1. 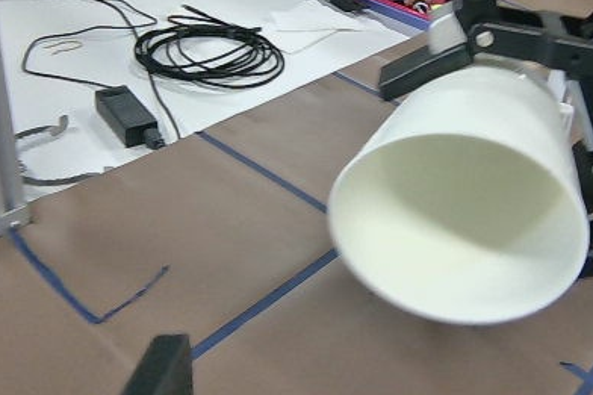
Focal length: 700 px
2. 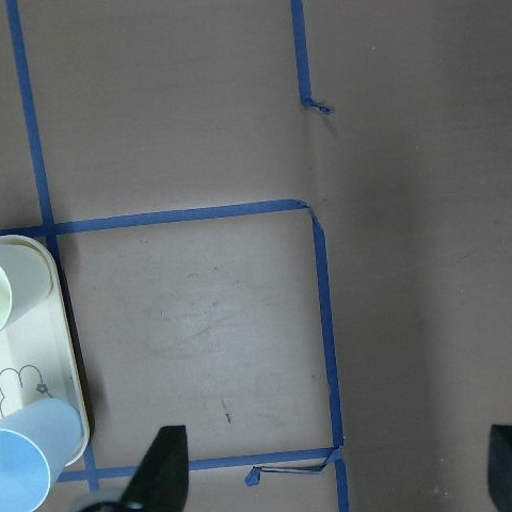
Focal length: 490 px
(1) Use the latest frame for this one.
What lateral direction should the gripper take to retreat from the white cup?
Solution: right
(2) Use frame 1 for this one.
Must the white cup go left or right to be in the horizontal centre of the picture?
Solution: left
